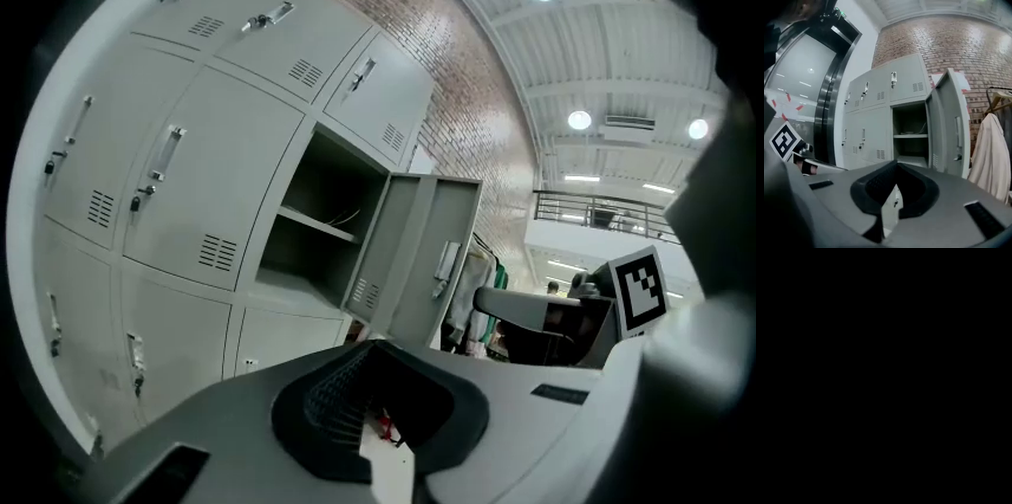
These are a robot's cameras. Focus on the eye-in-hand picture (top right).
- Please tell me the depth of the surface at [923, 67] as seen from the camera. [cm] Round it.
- 40 centimetres
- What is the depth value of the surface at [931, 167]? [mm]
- 329 millimetres
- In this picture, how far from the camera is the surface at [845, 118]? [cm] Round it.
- 77 centimetres
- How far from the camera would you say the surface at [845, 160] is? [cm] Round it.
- 72 centimetres
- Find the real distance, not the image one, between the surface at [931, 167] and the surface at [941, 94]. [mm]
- 378 millimetres
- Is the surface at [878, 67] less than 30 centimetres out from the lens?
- no
